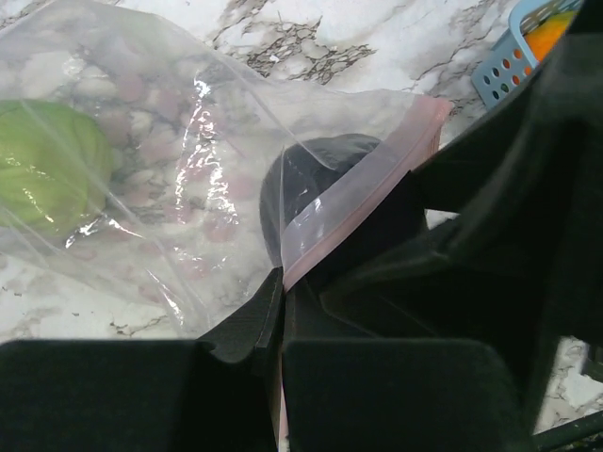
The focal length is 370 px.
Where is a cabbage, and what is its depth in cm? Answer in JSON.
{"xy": [47, 174], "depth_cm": 30.0}
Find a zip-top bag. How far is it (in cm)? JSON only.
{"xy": [170, 132], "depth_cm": 32.5}
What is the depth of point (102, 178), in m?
0.32
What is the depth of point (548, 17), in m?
0.28
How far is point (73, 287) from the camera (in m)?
0.32
